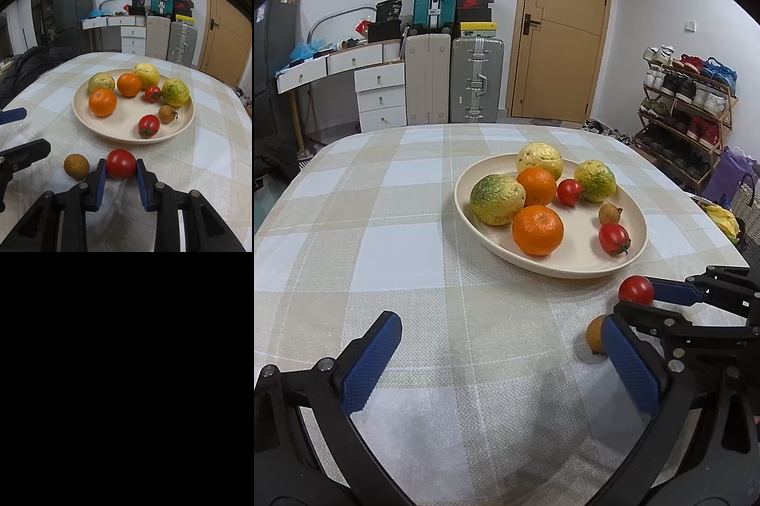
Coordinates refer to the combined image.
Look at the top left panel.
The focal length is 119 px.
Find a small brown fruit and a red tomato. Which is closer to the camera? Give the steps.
Small brown fruit: at (167, 113), depth: about 15.0 cm
Red tomato: at (121, 164), depth: about 10.5 cm
Compare the depths: 10.5 < 15.0
Answer: red tomato
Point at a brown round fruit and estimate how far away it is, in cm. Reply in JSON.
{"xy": [76, 167], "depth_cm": 10.4}
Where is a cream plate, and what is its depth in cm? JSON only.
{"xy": [167, 132], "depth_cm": 15.2}
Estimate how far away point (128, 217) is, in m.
0.10
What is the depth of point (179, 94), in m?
0.15
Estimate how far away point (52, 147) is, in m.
0.15
